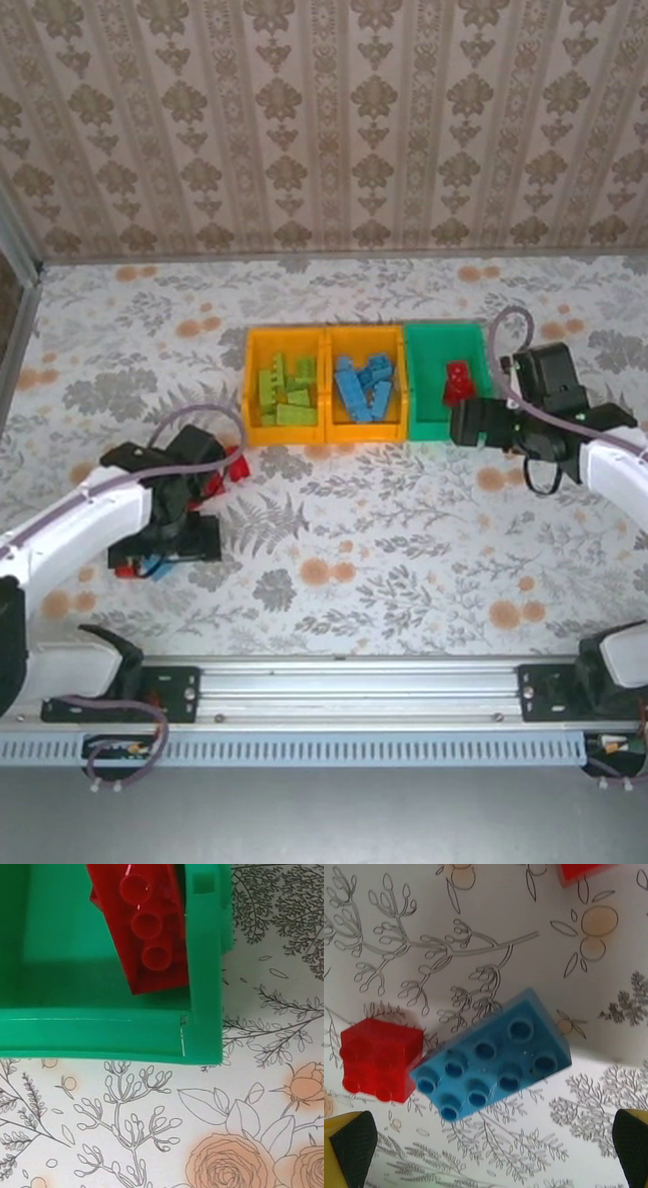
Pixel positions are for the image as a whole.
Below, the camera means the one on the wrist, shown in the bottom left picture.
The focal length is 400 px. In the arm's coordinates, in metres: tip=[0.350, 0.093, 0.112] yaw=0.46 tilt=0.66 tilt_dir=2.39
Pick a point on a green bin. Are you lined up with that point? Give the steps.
Green bin: pixel (75, 1028)
Where the gripper would land, going straight down: (205, 1107)
Gap right in the image ≈ -0.046 m
Gap up in the image ≈ 0.035 m
Image right, in the arm's axes = (cos(yaw), sin(yaw)) = (cos(0.46), sin(0.46)) = (0.896, 0.444)
Image up, in the arm's axes = (-sin(yaw), cos(yaw)) = (-0.444, 0.896)
Move = gap right · image right + gap up · image up = -0.046 · (0.896, 0.444) + 0.035 · (-0.444, 0.896) = (-0.057, 0.011) m
Target = tip + move = (0.350, 0.093) + (-0.057, 0.011) = (0.293, 0.104) m
Distance to move = √((-0.057)² + 0.011²) = 0.058 m
Lined up (within 0.02 m)? 0.058 ≥ 0.02, so no
